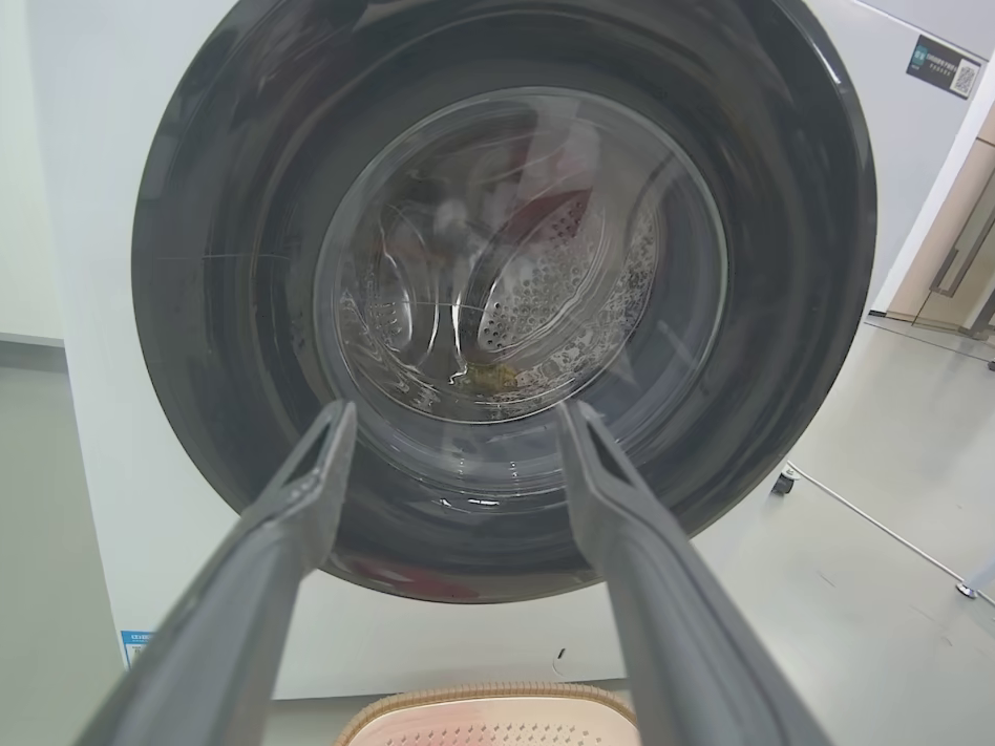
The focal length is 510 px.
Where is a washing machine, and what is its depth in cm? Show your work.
Location: (444, 211)
Edges: (66, 348), (847, 348)
Span in pixels = 847 - 66 = 781 px
True span ≈ 53.9 cm
Depth = focal length * true span / span in pixels = 510 * 53.9 / 781 = 35.2 cm
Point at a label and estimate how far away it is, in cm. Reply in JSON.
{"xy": [943, 66], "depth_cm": 30.1}
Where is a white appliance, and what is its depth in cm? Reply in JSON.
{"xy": [374, 641], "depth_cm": 50.7}
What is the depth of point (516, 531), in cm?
42.7
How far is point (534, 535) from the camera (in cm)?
42.9
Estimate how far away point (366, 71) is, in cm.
24.4
